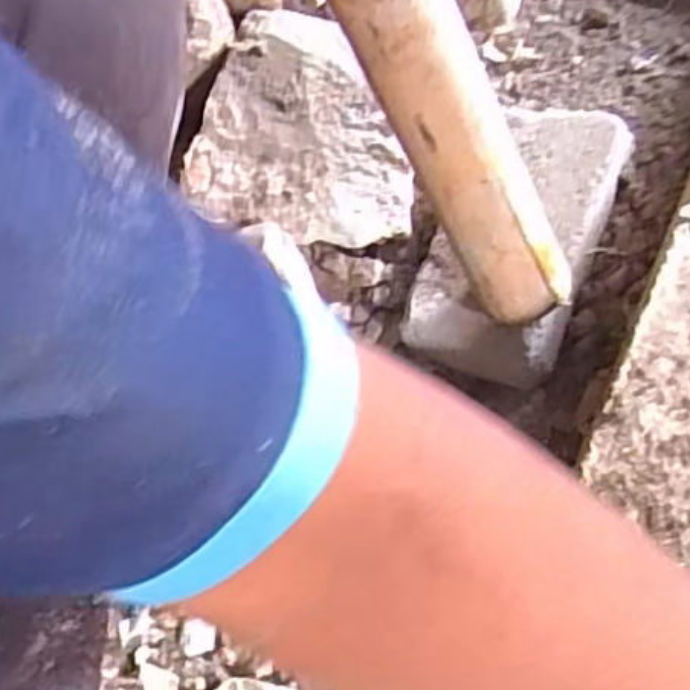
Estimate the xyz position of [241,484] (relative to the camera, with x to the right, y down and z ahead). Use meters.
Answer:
(-0.022, 0.029, 0.186)

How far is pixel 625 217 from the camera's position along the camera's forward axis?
0.574m

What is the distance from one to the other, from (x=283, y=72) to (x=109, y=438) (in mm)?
469

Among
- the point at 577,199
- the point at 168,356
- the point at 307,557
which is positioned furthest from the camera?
the point at 577,199

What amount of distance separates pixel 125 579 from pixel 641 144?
19.40 inches

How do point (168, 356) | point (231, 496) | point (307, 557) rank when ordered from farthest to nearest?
point (307, 557) → point (231, 496) → point (168, 356)

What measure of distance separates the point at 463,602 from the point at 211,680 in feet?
1.106

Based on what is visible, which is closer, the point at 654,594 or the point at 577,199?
the point at 654,594

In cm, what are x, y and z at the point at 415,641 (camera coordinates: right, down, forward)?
(1.8, 7.7, 22.9)

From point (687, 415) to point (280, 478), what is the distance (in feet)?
1.020

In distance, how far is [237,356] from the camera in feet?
0.581

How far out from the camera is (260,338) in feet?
0.596

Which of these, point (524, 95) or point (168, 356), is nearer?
point (168, 356)

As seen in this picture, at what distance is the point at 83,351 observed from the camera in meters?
0.153

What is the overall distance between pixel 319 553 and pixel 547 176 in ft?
1.359

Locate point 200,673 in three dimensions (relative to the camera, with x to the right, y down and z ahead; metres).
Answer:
(-0.084, 0.191, 0.516)

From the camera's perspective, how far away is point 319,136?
59.2 cm

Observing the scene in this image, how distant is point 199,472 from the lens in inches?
6.89

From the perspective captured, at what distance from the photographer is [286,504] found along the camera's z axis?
0.652ft

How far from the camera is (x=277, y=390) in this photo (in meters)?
0.184

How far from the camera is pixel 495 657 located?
0.230 meters

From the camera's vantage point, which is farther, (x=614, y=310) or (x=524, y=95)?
(x=524, y=95)

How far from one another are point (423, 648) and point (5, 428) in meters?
0.130
